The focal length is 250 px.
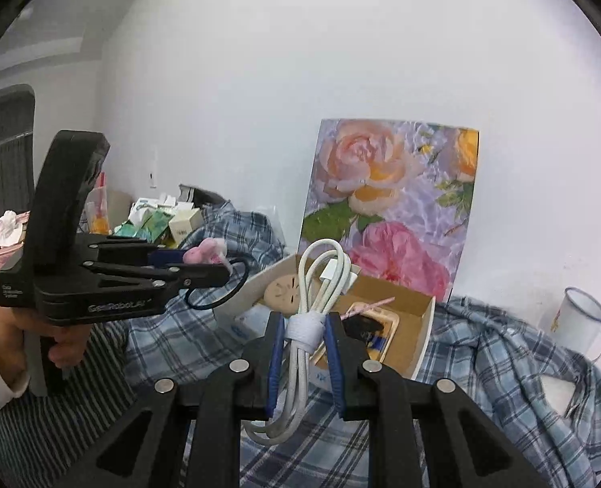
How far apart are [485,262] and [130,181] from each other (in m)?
1.55

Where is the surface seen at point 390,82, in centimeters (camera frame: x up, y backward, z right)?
(29.2, -35.4, 16.1)

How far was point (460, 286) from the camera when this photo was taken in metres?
0.38

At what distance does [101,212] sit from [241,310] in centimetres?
54.9

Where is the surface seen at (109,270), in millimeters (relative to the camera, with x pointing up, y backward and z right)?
(-14, -115, -114)

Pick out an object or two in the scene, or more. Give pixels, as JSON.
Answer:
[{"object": "coiled white cable", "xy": [321, 284]}]

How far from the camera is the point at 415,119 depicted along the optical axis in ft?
1.15

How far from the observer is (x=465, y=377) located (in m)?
0.20

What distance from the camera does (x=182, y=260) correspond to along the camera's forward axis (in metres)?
0.19

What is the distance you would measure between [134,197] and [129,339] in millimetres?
1175

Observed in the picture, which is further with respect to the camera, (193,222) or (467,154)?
(193,222)

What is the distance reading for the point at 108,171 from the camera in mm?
1410

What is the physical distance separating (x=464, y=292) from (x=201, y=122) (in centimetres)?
81.4

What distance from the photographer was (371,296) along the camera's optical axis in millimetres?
355

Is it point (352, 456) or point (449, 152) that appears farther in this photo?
point (449, 152)

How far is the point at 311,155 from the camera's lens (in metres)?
0.49

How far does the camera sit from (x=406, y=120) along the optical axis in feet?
1.15

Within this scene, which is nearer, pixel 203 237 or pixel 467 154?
pixel 467 154
